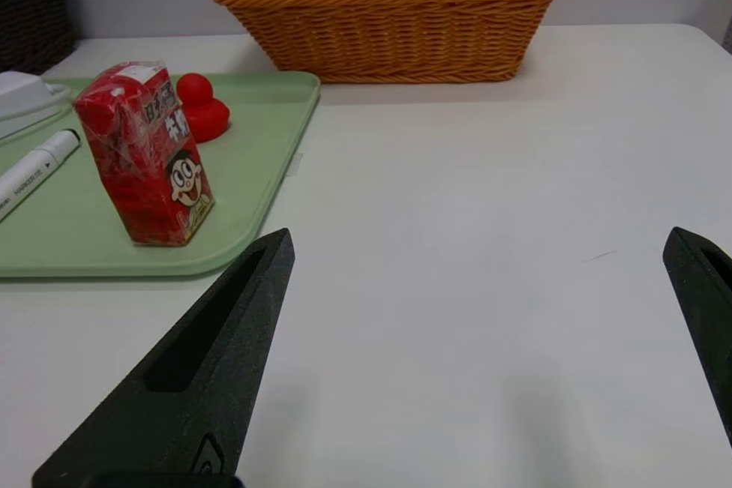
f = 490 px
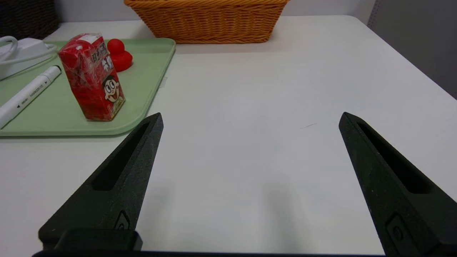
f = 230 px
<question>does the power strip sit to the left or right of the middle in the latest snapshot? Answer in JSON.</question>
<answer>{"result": "left"}</answer>
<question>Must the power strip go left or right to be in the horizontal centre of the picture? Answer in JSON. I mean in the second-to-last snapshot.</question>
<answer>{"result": "right"}</answer>
